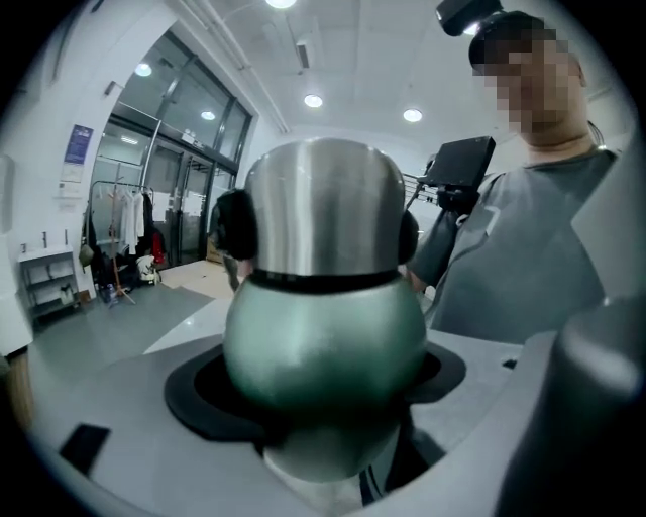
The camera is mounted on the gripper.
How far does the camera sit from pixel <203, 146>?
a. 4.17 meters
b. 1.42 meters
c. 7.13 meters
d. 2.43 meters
d
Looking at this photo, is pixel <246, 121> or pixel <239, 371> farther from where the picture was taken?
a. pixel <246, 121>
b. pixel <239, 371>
a
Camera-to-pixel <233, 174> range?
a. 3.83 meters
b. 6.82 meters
a
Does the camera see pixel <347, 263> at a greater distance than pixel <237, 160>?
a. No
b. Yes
a
